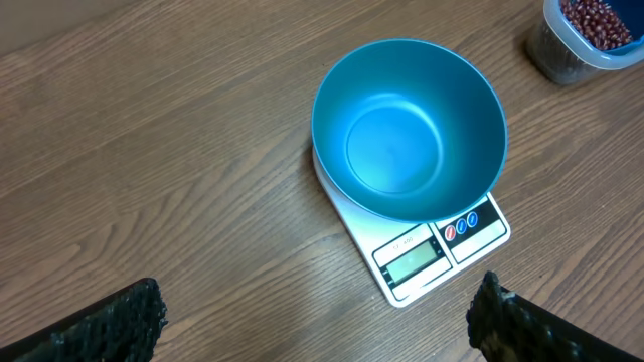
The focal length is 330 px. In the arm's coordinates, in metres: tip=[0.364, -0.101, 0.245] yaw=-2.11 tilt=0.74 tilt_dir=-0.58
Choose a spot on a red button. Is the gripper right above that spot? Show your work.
Red button: at (450, 231)
Where the gripper would land: (310, 282)
Error right in the picture: about 0.142 m
Error up in the picture: about 0.052 m
Picture right, in the arm's axes = (cos(yaw), sin(yaw)) = (cos(-2.11), sin(-2.11)) = (-0.513, -0.858)
Picture up, in the arm's axes = (-sin(yaw), cos(yaw)) = (0.858, -0.513)
Move = error right * picture right + error up * picture up = 0.142 * (-0.513, -0.858) + 0.052 * (0.858, -0.513) = (-0.028, -0.149) m
Goal = tip + move = (0.364, -0.101) + (-0.028, -0.149) = (0.336, -0.250) m
Length of the move = sqrt((-0.028)^2 + (-0.149)^2) = 0.152 m
Lined up (within 0.02 m)? 0.152 >= 0.02, so no
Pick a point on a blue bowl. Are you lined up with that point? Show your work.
Blue bowl: at (410, 127)
Where the gripper would land: (310, 282)
Error right in the picture: about 0.099 m
Error up in the picture: about 0.157 m
Picture right, in the arm's axes = (cos(yaw), sin(yaw)) = (cos(-2.11), sin(-2.11)) = (-0.513, -0.858)
Picture up, in the arm's axes = (-sin(yaw), cos(yaw)) = (0.858, -0.513)
Move = error right * picture right + error up * picture up = 0.099 * (-0.513, -0.858) + 0.157 * (0.858, -0.513) = (0.084, -0.165) m
Goal = tip + move = (0.364, -0.101) + (0.084, -0.165) = (0.448, -0.266) m
Length of the move = sqrt(0.084^2 + (-0.165)^2) = 0.185 m
Lined up (within 0.02 m)? 0.185 >= 0.02, so no
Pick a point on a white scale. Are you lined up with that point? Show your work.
White scale: at (415, 254)
Where the gripper would land: (310, 282)
Error right in the picture: about 0.104 m
Error up in the picture: about 0.029 m
Picture right, in the arm's axes = (cos(yaw), sin(yaw)) = (cos(-2.11), sin(-2.11)) = (-0.513, -0.858)
Picture up, in the arm's axes = (-sin(yaw), cos(yaw)) = (0.858, -0.513)
Move = error right * picture right + error up * picture up = 0.104 * (-0.513, -0.858) + 0.029 * (0.858, -0.513) = (-0.028, -0.104) m
Goal = tip + move = (0.364, -0.101) + (-0.028, -0.104) = (0.336, -0.205) m
Length of the move = sqrt((-0.028)^2 + (-0.104)^2) = 0.108 m
Lined up (within 0.02 m)? 0.108 >= 0.02, so no
